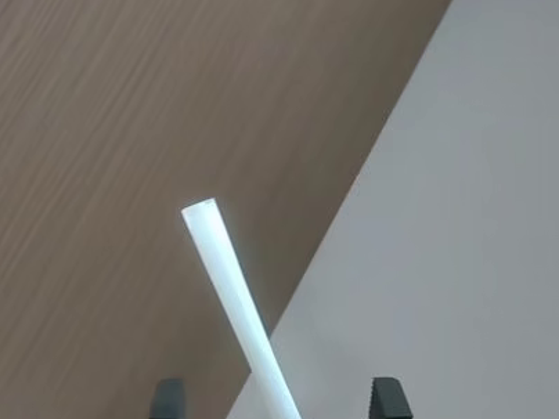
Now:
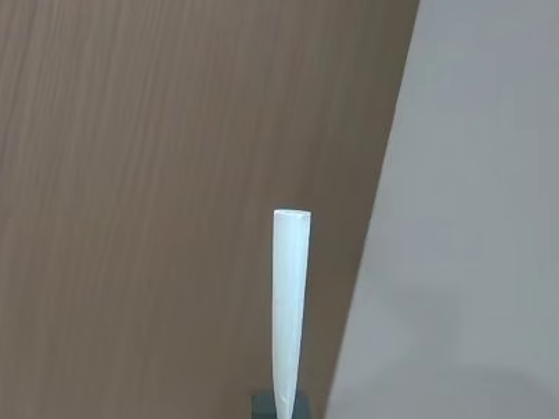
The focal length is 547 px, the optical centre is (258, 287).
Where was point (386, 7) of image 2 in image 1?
[382, 70]
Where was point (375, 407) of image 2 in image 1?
out of view
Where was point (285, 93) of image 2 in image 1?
[273, 111]
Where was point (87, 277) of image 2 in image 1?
[22, 220]
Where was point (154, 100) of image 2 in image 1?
[151, 64]
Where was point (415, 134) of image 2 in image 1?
[374, 196]
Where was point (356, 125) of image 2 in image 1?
[324, 168]
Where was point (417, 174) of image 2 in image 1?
[365, 233]
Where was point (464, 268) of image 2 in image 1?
[384, 334]
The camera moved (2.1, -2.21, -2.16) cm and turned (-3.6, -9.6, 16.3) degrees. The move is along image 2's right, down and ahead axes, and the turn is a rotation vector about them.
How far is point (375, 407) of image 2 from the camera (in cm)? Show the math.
Same point in image 1: out of view, so can't triangulate
Depth by eye ~ 76.4 cm
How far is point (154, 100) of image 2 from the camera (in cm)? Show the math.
Same point in image 1: (151, 64)
Lens distortion: small
Without the rotation = (151, 64) rotated by (3.6, 9.6, -16.3) degrees = (179, 57)
Parallax in y = 57 - 100 = -43 px
Pixels from centre = 57 - 287 = -230 px
Depth = (focal length * move down - pixels from centre * move ahead) / parallax = (547 * (-2.21) - (-230) * (-2.16)) / (-43) = (-1208.87 - 496.8) / (-43) = -1705.67 / (-43) = 39.7 cm
